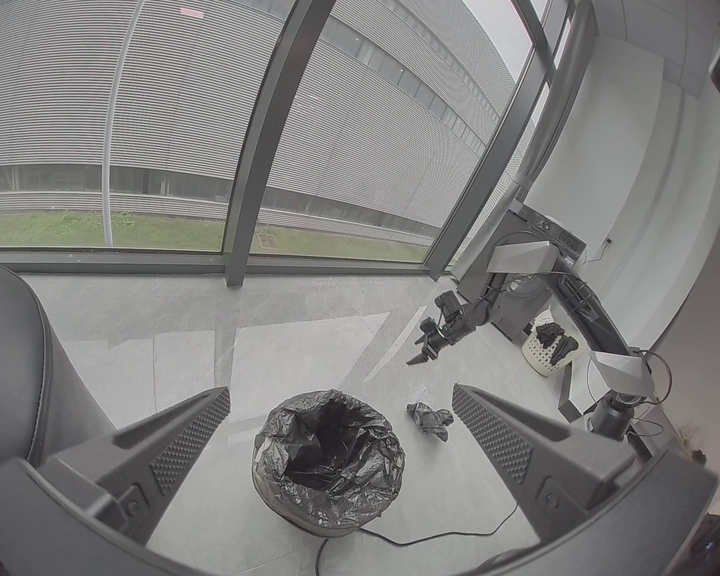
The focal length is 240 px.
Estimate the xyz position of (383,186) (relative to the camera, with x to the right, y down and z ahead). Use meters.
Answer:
(0.126, -0.508, 1.119)

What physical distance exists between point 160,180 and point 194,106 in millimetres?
266

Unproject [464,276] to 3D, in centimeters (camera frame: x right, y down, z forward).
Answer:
(81.3, -8.2, 176.9)

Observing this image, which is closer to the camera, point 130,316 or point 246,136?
point 130,316

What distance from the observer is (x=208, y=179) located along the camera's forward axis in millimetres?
666

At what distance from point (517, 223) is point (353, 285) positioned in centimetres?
118.0

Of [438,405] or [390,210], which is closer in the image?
[438,405]

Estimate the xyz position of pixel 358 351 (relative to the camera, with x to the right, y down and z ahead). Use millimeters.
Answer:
(-3, 239, 876)

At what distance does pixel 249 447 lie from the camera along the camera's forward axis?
45.9 centimetres

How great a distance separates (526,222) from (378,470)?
1.623 metres

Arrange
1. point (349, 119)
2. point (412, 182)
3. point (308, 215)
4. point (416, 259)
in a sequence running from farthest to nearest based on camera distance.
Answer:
1. point (416, 259)
2. point (412, 182)
3. point (308, 215)
4. point (349, 119)

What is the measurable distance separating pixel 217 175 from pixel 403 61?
2.875 feet

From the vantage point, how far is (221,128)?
0.581m

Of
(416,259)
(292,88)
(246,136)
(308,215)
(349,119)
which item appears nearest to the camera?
(292,88)

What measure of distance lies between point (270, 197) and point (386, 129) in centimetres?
58.8

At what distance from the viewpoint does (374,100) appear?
0.785 m

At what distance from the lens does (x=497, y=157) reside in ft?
4.310

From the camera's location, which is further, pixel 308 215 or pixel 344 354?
pixel 308 215

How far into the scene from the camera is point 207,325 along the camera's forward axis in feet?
2.144

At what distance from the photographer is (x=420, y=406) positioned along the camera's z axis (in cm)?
69.8

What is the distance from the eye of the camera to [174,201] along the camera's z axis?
0.638 m

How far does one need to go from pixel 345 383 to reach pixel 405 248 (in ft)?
3.525

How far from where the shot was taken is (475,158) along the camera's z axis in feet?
4.458
